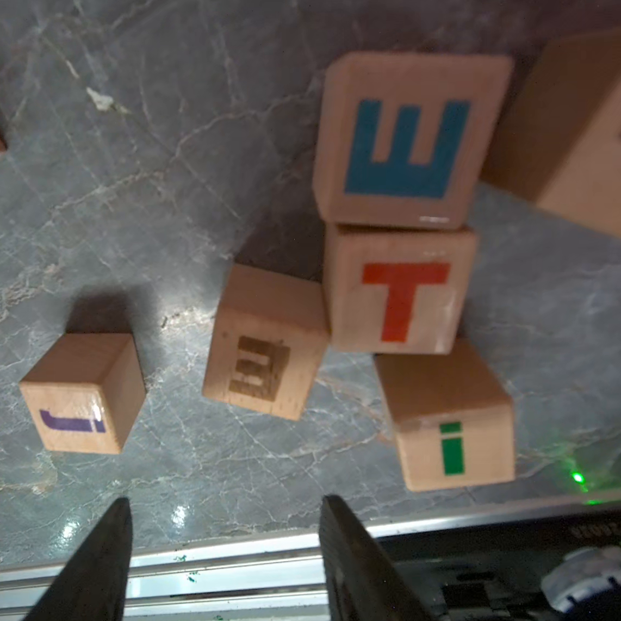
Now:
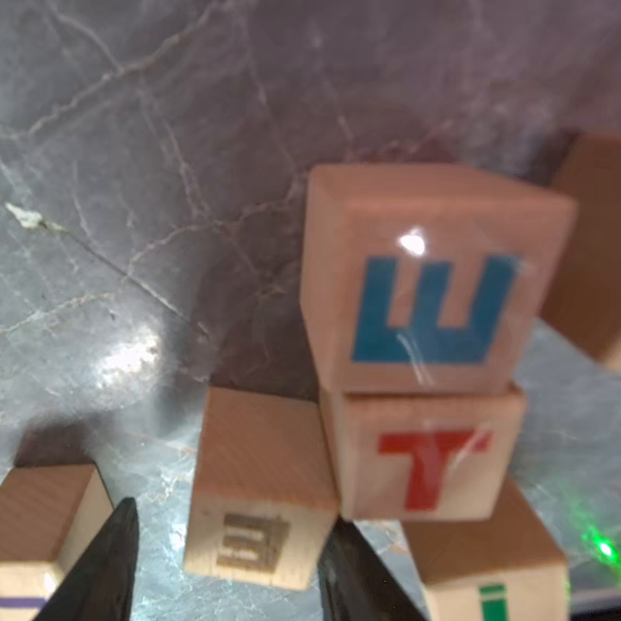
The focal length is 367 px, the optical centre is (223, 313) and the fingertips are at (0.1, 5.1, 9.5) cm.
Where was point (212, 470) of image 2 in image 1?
[232, 302]
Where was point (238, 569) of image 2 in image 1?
[246, 395]
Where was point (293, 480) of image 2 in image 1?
[295, 315]
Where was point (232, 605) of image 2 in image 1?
[235, 487]
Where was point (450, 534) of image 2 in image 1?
[417, 385]
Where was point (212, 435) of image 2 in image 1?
[233, 287]
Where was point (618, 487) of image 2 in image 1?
[579, 387]
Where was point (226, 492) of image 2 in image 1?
[242, 316]
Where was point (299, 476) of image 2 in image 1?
[300, 313]
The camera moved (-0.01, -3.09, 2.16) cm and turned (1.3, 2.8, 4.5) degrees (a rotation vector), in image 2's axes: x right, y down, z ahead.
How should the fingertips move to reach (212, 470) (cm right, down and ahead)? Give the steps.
Same point in image 1: (232, 302)
Lens distortion: small
Corrected for the turn = (232, 302) rotated by (-1.3, -2.8, -4.5) degrees = (214, 310)
Disparity in y = 310 - 470 = -160 px
Pixels from centre = 310 - 313 = -3 px
Depth = (focal length * move down - pixels from centre * move ahead) / disparity = (367 * (-3.09) - (-3) * 2.16) / (-160) = (-1134.03 - (-6.48)) / (-160) = -1127.55 / (-160) = 7.0 cm
Right of the camera ~ -0.2 cm
Down from the camera ~ 2.8 cm
From the fingertips = (right, down, depth) - fingertips = (-0.2, 2.8, 7.0) - (0.1, 5.1, 9.5) = (-0.3, -2.3, -2.5) cm
Would the fingertips close on that exact spot? no
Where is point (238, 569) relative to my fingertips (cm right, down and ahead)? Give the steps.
Same point in image 1: (246, 395)
Lens distortion: small
Corrected for the turn = (246, 395) rotated by (-1.3, -2.8, -4.5) degrees = (235, 402)
Disparity in y = 402 - 569 = -167 px
Pixels from centre = 402 - 313 = 89 px
Depth = (focal length * move down - pixels from centre * move ahead) / disparity = (367 * (-3.09) - 89 * 2.16) / (-167) = (-1134.03 - 192.24) / (-167) = -1326.27 / (-167) = 7.9 cm
Right of the camera ~ 0.3 cm
Down from the camera ~ 5.2 cm
From the fingertips = (right, down, depth) - fingertips = (0.3, 5.2, 7.9) - (0.1, 5.1, 9.5) = (0.2, 0.1, -1.6) cm
Would the fingertips close on that exact spot? yes
